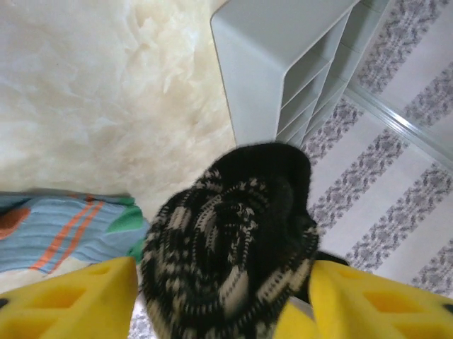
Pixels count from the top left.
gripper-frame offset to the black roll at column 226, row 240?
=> Roughly 1 millimeter to the right, 14 millimeters up and 0 millimeters back.
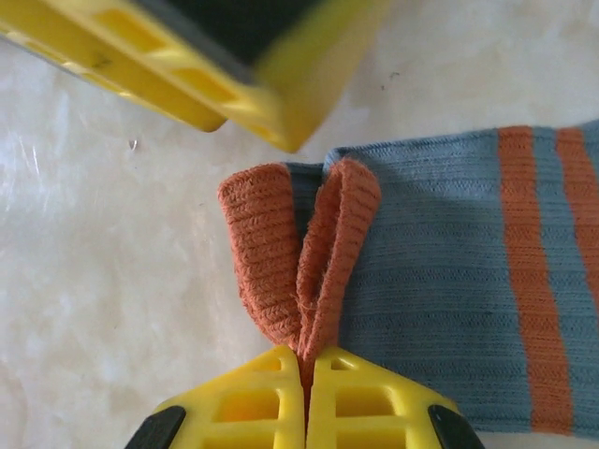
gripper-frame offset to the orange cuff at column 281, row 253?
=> Roughly 6 millimeters to the left, 23 millimeters up and 19 millimeters forward.
